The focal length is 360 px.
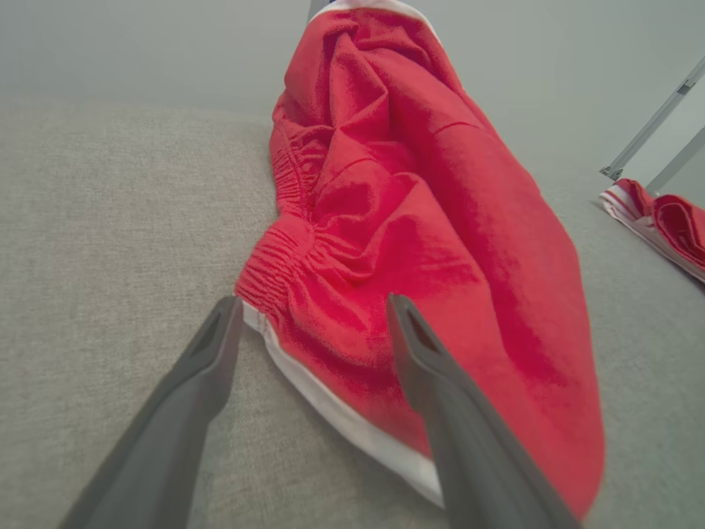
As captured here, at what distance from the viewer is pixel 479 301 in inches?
5.21

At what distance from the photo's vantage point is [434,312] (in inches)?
5.03

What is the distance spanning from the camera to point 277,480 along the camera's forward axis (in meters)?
0.102

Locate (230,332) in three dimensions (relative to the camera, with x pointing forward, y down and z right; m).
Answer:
(0.088, 0.017, -0.031)

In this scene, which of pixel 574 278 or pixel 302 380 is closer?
pixel 302 380

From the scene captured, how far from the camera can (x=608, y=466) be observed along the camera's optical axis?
15.1 cm

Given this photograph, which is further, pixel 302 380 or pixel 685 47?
pixel 685 47

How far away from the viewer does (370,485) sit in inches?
4.36

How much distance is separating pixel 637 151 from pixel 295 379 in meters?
1.345

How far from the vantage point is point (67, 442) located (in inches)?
3.55

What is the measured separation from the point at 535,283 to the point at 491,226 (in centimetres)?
3.0

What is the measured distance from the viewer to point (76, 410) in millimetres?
96

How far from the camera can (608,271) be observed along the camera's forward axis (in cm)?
27.4

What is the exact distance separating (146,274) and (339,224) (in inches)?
3.39

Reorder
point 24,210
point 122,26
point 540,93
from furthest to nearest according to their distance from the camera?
point 540,93 → point 122,26 → point 24,210

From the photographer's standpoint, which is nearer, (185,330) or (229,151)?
(185,330)

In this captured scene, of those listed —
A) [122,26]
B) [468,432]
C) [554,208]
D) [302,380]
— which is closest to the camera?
[468,432]

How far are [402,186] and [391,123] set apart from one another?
0.157 ft

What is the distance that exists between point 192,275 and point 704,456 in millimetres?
258

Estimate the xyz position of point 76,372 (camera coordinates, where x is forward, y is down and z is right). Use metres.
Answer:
(0.104, 0.034, -0.087)

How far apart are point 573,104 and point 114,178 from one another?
1.000 meters

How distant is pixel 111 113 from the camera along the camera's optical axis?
22.9 centimetres

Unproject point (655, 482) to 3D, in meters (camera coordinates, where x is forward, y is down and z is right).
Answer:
(0.156, 0.093, 0.130)
